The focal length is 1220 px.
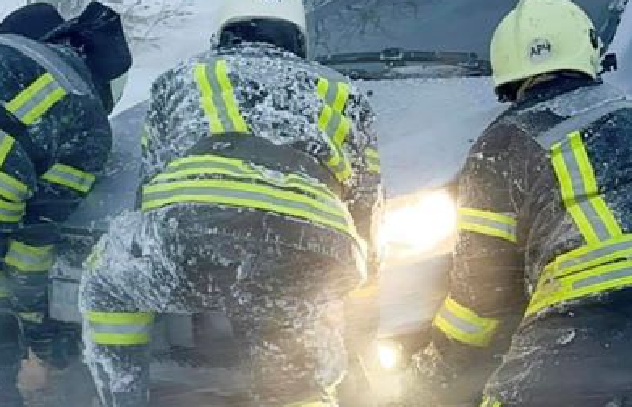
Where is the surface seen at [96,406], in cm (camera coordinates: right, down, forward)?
(-76, 70, 420)

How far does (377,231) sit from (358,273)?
25 centimetres

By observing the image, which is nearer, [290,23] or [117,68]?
[290,23]

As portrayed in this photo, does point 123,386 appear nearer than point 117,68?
Yes

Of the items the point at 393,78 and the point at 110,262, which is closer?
the point at 110,262

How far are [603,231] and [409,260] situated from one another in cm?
59

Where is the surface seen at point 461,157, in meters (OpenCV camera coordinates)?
(0.45, -0.14, 3.78)

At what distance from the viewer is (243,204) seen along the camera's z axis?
3.21m

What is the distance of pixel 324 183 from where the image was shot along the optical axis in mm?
3340

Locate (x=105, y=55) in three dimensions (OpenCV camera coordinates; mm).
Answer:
(-748, -525, 4359)

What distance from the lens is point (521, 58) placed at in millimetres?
3578

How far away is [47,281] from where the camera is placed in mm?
3890

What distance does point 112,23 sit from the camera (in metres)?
4.35

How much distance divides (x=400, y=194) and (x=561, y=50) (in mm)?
634

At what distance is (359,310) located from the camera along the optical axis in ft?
11.7

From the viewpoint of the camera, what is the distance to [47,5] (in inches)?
182

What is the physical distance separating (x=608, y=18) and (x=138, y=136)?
5.65ft

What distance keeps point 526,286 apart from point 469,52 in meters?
1.14

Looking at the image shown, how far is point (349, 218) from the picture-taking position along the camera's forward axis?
3361mm

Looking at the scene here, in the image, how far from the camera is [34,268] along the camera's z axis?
12.7ft

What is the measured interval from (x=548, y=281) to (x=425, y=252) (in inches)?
16.1
